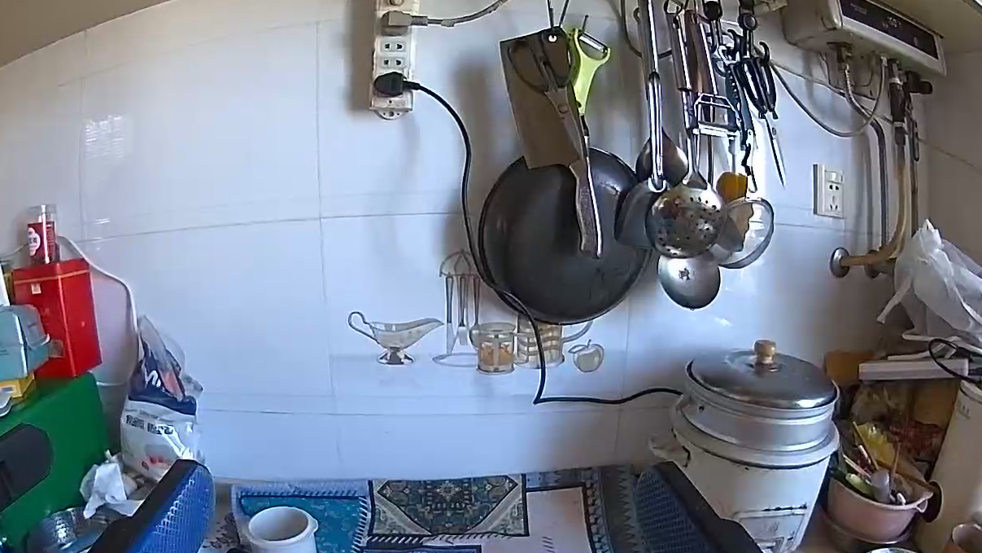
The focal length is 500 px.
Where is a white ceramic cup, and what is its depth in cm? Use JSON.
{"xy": [284, 547], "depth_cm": 55.9}
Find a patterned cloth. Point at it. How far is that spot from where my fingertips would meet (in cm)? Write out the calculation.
Where the fingertips would meet: at (426, 464), depth: about 12.9 cm
Patterned cloth: at (487, 502), depth: about 75.1 cm
Ahead = object depth - fingertip depth = 75.1 - 12.9 = 62.2 cm
Right of the fingertips: about 10.2 cm
Down from the fingertips: about 24.0 cm
Total distance = sqrt(ahead^2 + right^2 + down^2) = sqrt(62.2^2 + 10.2^2 + 24.0^2) = 67.4 cm
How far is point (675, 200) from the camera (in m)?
0.562
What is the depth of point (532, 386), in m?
0.728
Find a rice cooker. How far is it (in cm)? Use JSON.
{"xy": [754, 429], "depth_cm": 48.8}
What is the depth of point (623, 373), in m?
0.716
